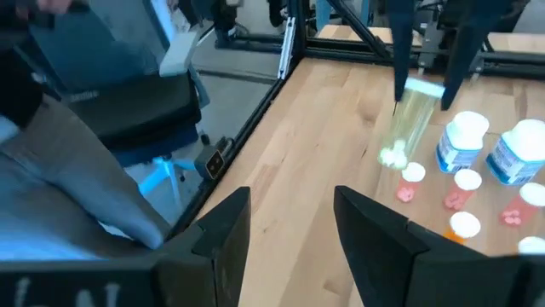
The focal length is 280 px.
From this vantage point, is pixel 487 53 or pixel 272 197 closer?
pixel 272 197

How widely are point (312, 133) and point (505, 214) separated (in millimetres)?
331

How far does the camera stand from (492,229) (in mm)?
340

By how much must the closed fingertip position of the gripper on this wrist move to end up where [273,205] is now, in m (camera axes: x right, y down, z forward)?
(-0.008, 0.072, 0.360)

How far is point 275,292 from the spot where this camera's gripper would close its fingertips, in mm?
321

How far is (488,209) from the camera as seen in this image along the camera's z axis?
1.174 ft

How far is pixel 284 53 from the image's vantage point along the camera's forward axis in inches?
27.90

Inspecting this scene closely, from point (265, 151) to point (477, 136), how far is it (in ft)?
1.14

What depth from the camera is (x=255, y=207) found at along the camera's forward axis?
47.2 cm

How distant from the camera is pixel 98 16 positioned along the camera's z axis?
1081mm

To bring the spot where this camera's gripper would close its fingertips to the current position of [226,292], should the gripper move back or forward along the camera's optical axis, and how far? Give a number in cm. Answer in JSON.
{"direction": "back", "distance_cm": 4.2}

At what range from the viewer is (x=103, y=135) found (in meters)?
0.97

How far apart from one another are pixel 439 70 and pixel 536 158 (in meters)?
0.36

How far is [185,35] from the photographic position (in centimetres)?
108.5

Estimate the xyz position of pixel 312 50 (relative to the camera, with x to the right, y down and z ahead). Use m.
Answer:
(0.112, -0.279, 0.752)

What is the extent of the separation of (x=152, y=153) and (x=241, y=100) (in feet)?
3.12

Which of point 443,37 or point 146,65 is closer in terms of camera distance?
point 443,37

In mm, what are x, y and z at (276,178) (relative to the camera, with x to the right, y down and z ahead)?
(7, 49, 505)

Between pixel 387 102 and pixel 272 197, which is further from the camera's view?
pixel 387 102

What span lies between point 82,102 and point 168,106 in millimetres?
436

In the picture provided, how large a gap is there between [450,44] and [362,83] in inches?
8.10

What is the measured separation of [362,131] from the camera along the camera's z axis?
547mm

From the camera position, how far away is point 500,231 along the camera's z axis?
1.108 feet

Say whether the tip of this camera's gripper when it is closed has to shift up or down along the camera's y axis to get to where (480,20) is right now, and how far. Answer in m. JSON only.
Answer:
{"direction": "up", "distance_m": 0.098}

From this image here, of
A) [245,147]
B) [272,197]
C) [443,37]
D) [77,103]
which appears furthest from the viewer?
[77,103]

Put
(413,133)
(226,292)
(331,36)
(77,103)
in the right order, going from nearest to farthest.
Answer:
1. (226,292)
2. (413,133)
3. (331,36)
4. (77,103)

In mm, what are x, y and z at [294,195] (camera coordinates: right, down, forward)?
(38, 76, 475)
